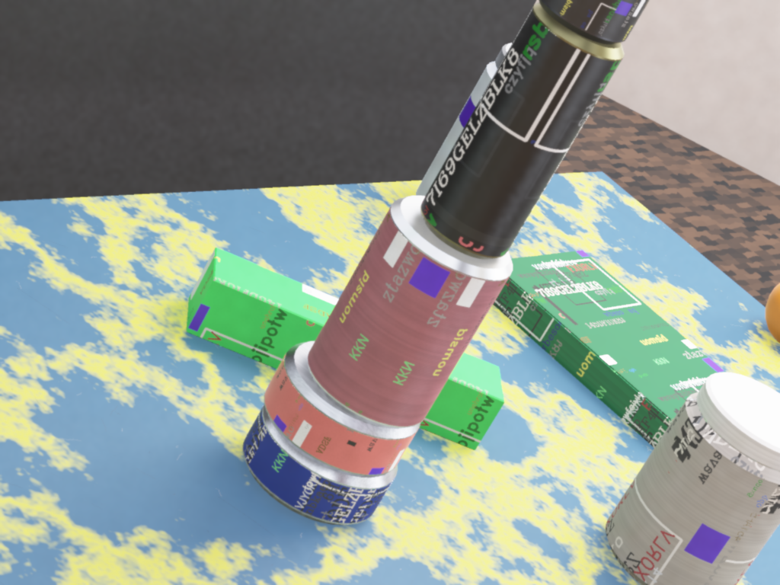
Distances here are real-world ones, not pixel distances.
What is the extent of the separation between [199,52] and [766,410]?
22.14 inches

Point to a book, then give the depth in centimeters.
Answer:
(605, 338), 156.6 centimeters

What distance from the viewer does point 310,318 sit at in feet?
4.39

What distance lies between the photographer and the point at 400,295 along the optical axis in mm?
1163

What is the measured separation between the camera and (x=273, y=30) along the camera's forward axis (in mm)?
1719

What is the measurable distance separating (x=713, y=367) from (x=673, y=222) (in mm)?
2867

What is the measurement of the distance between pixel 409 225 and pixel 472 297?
50 millimetres

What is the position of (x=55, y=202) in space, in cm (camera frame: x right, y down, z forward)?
(-21.1, -5.7, 139.6)

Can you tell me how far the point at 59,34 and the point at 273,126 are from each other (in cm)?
29.9

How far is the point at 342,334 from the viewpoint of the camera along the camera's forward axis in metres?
1.19

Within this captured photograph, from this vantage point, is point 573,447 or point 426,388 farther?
point 573,447

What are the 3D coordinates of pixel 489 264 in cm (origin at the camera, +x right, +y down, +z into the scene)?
(5.3, -1.5, 116.8)

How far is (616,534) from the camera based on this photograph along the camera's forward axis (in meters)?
1.35

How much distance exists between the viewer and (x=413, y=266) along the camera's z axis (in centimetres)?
115.6

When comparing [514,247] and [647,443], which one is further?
[514,247]

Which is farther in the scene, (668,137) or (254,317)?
(668,137)

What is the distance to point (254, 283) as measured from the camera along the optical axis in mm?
1340

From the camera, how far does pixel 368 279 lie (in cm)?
117.6
